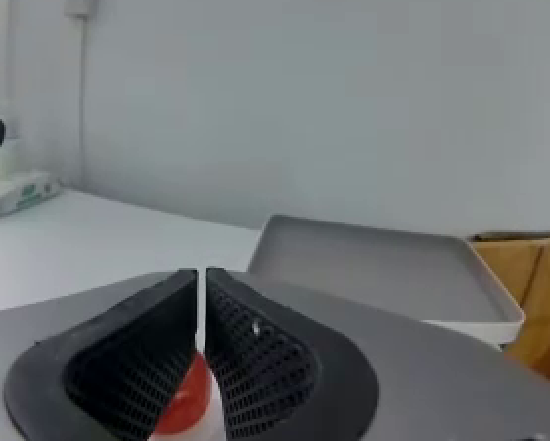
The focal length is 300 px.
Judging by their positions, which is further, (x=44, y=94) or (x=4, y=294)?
(x=44, y=94)

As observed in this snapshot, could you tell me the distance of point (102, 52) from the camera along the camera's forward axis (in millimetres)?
589

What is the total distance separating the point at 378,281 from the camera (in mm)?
482

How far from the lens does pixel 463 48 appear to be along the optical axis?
0.59m

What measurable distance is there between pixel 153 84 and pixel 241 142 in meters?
0.26

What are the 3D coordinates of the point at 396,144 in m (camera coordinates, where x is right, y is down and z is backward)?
(0.285, -0.163, -0.686)

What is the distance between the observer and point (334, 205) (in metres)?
0.75

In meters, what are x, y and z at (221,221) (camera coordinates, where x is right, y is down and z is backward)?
(-0.135, 0.005, -0.779)

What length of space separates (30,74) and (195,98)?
531mm

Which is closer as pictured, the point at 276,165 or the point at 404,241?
the point at 404,241

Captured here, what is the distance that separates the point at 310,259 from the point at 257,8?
0.53 meters

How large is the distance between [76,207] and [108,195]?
197 millimetres

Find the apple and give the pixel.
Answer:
[181, 398]

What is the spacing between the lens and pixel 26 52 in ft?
1.89

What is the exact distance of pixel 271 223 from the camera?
603 millimetres

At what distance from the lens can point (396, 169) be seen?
0.71 meters

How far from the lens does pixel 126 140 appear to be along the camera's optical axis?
69.1 centimetres
